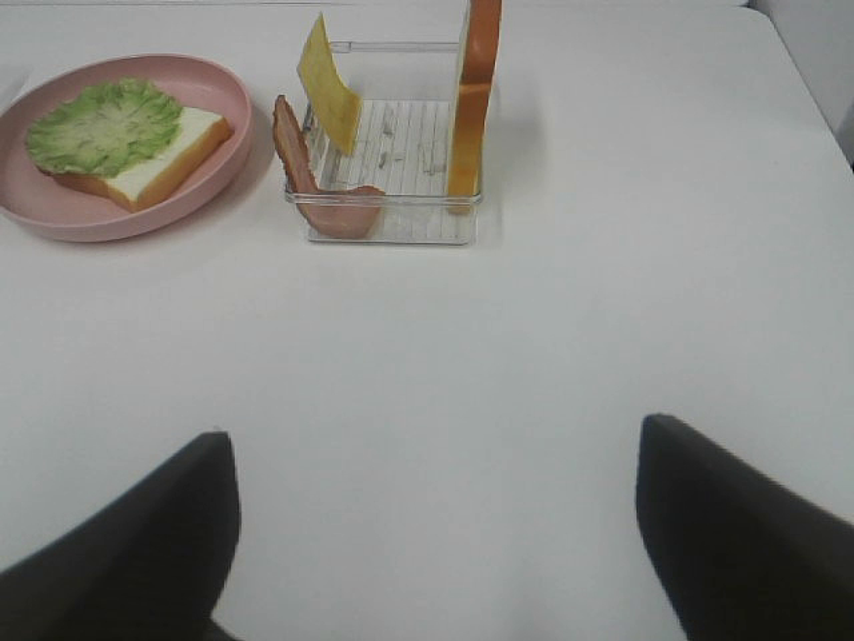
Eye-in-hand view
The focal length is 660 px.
A stop to keep the brown bacon strip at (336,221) from being shoved away by the gripper should go on which side of the brown bacon strip, right or left, in the camera's view?
[a] right
[b] left
b
Would shifting the gripper to the right, as the camera sees it, shrink its sideways misalignment with the brown bacon strip?
[a] yes
[b] no
b
